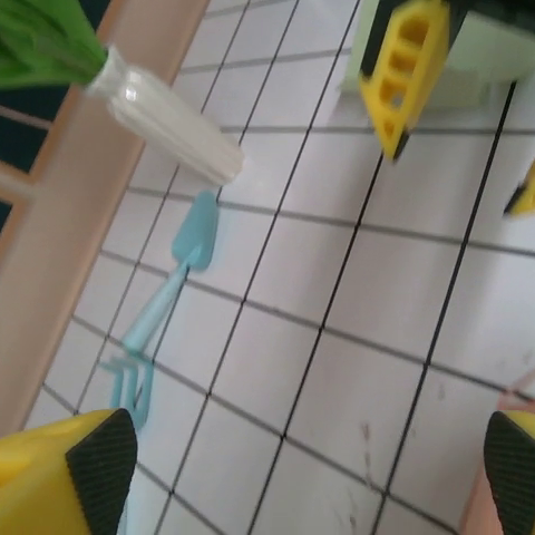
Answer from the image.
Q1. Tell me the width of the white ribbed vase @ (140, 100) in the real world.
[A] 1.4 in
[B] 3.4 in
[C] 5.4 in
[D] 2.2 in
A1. [D] 2.2 in

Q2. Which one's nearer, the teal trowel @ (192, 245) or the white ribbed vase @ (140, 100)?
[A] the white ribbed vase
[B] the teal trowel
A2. [A] the white ribbed vase

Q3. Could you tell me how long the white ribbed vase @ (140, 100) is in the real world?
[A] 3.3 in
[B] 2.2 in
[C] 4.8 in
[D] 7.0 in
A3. [D] 7.0 in

